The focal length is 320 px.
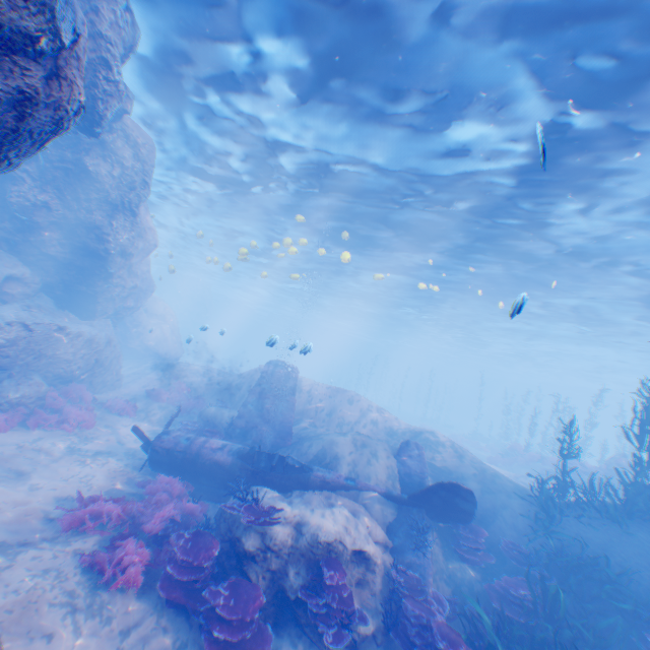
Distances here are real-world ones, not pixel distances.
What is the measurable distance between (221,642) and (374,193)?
52.2 ft

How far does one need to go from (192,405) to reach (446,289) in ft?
67.9

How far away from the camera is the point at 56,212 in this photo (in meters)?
13.9

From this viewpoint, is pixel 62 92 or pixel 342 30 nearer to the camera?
pixel 62 92

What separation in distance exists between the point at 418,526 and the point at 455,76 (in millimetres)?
12474

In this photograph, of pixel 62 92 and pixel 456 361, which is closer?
pixel 62 92

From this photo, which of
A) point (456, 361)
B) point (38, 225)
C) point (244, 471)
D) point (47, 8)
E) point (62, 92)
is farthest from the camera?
point (456, 361)

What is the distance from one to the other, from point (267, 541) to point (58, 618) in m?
3.75

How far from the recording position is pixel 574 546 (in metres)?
9.64

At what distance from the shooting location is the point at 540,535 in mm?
10211

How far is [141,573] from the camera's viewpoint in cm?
673

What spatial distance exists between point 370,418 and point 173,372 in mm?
12702

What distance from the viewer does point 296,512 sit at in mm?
8023

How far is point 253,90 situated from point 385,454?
1340cm

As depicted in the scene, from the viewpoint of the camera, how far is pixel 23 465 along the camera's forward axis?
9336 millimetres

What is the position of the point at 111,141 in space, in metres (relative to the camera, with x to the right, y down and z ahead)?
(-8.94, -7.66, 13.59)

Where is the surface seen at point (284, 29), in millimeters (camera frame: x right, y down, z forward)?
(-1076, -7915, 8719)

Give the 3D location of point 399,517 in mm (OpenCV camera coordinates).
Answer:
(2223, 5732, 9680)

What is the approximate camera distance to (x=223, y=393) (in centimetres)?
1875

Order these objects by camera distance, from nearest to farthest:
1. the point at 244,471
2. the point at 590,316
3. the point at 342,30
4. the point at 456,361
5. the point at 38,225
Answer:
the point at 342,30 < the point at 244,471 < the point at 38,225 < the point at 590,316 < the point at 456,361

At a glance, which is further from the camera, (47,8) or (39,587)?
(39,587)

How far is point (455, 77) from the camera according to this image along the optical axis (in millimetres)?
8797

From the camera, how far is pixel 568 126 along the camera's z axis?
9359 millimetres
